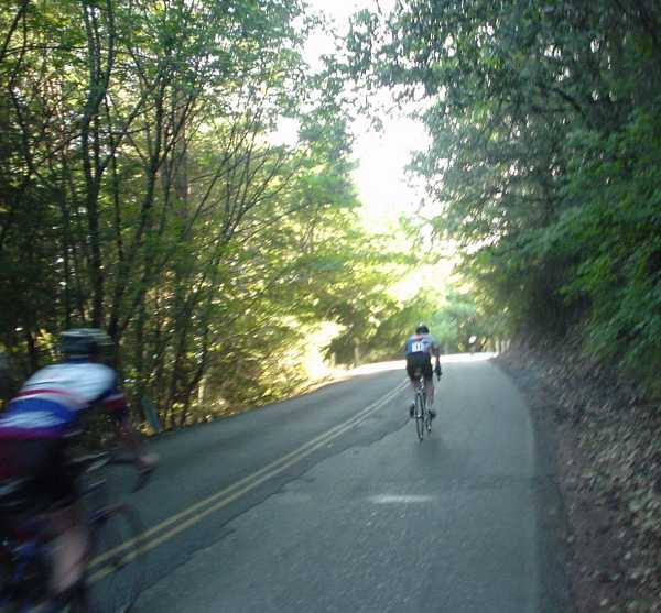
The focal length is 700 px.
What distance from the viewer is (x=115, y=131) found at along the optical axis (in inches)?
527

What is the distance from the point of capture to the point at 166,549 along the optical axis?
20.2 feet

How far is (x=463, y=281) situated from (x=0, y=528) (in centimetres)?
2395

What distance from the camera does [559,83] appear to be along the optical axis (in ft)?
37.8

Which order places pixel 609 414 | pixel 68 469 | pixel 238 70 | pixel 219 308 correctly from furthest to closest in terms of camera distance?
pixel 219 308
pixel 238 70
pixel 609 414
pixel 68 469

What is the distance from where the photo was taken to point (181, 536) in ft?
21.5

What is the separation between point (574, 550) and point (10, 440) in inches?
170

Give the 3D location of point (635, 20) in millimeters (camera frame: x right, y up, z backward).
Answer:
(3858, 3628, -8867)

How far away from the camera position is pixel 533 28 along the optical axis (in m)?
8.97

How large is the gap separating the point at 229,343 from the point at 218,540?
13.7m

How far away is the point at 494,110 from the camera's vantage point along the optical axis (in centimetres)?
1376

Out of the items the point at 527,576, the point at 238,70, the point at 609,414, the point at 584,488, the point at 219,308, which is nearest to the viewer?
the point at 527,576

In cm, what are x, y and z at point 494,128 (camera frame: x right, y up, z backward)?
(342, 373, -1465)

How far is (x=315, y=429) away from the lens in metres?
13.1

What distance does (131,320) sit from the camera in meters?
14.6

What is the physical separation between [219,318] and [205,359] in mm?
1114

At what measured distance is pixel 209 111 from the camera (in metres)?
15.3

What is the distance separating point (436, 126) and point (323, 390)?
434 inches

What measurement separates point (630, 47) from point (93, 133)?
900cm

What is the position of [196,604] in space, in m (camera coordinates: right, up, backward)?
(-0.95, -2.11, -4.95)

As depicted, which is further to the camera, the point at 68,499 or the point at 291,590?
the point at 291,590

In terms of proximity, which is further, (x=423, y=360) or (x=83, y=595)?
(x=423, y=360)

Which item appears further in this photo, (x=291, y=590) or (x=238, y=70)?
(x=238, y=70)
